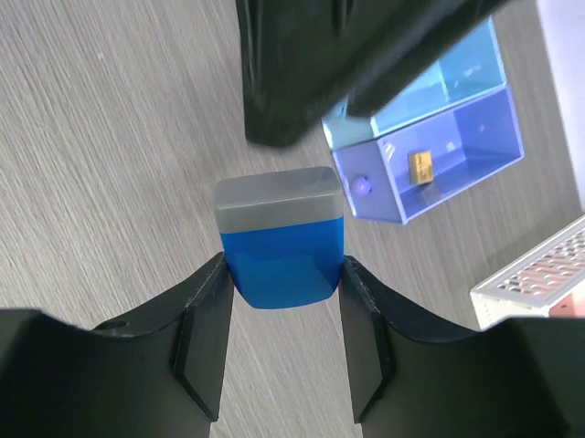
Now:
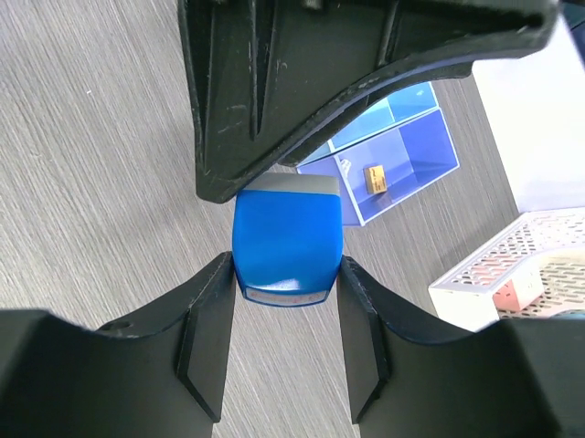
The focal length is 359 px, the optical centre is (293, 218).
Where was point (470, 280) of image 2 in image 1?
[519, 287]
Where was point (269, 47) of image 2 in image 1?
moved
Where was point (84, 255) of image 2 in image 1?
[92, 239]
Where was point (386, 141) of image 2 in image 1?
[436, 126]
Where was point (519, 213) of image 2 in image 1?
[582, 212]
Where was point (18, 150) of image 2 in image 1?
[22, 120]
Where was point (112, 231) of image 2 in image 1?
[123, 214]
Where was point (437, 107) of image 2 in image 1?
[503, 85]
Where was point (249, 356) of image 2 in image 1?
[267, 356]
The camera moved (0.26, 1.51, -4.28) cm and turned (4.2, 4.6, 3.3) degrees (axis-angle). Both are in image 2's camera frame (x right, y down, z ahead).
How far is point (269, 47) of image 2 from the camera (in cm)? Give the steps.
Same point in image 1: it moved, so can't triangulate
Estimated depth: about 11.3 cm
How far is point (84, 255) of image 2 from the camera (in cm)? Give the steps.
Same point in image 1: (92, 239)
Lens distortion: small
Corrected for the turn = (92, 239) rotated by (-4.2, -4.6, -3.3) degrees = (53, 280)
Parallax in x = 53 - 84 = -31 px
Pixels from centre = 53 - 293 = -240 px
Depth = (focal length * move right - pixels from centre * move ahead) / parallax = (359 * 0.26 - (-240) * (-4.28)) / (-31) = (93.34 - 1027.2) / (-31) = -933.86 / (-31) = 30.1 cm
